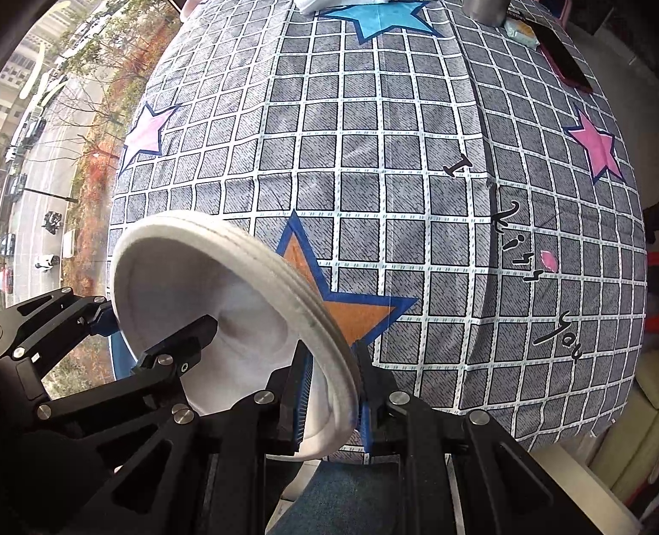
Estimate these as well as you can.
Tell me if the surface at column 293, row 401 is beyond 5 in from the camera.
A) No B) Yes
A
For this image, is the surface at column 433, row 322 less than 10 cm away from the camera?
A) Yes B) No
B
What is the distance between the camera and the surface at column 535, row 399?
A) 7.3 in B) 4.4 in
A
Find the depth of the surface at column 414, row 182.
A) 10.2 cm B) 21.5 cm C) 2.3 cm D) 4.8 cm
B
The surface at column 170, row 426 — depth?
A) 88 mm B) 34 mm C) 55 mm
C
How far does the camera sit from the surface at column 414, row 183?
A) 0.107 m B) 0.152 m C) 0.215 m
C
